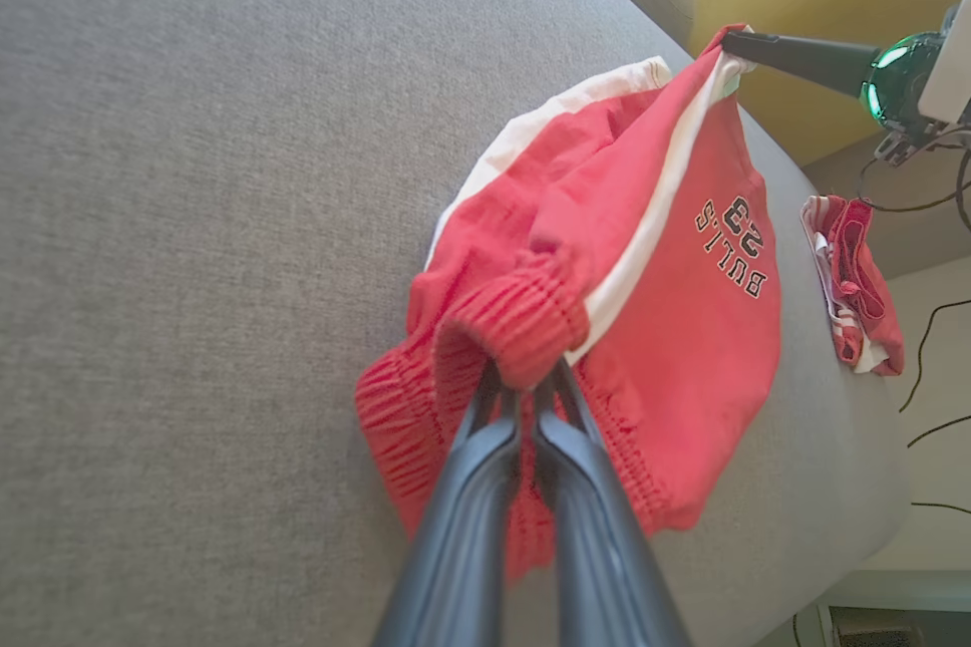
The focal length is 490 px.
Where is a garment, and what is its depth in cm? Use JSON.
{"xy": [852, 298], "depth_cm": 45.5}
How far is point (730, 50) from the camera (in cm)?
27.8
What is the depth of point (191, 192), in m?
0.12
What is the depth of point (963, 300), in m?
0.87
